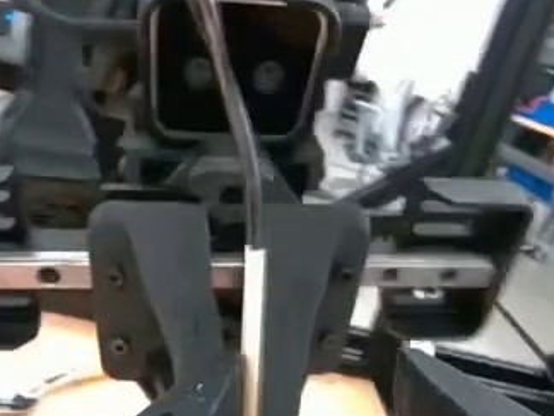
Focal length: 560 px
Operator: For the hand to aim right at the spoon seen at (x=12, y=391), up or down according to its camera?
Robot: down
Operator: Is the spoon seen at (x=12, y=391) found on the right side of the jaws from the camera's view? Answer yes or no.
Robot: no
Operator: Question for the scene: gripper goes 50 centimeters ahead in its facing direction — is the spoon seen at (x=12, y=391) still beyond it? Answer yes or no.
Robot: no
